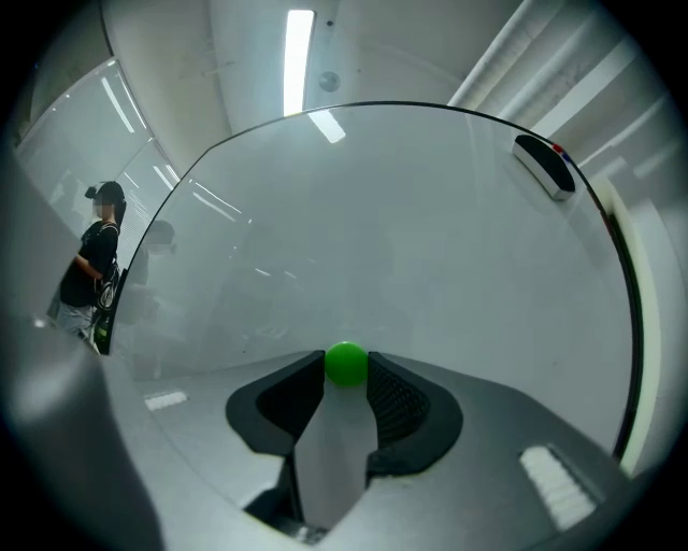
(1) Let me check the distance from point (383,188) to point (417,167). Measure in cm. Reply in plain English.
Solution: ~6 cm
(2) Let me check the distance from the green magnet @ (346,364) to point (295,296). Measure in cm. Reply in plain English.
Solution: ~7 cm
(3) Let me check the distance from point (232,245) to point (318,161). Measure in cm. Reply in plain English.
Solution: ~16 cm
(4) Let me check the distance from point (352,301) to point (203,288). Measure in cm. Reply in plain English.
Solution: ~18 cm
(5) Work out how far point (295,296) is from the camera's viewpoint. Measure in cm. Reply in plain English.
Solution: 13 cm, roughly.
